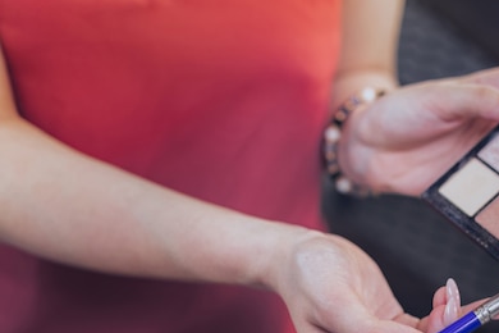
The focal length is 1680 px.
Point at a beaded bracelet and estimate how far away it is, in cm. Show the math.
Location: (335, 137)
Edge pixels: (335, 188), (352, 95)
Apparent span = sqrt((352 - 335)^2 + (188 - 95)^2) = 95 px
True span: about 5.3 cm
Depth = focal length * true span / apparent span = 1680 * 5.3 / 95 = 93.7 cm
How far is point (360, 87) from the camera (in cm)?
95.3
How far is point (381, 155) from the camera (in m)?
0.906
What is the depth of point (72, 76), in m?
0.843
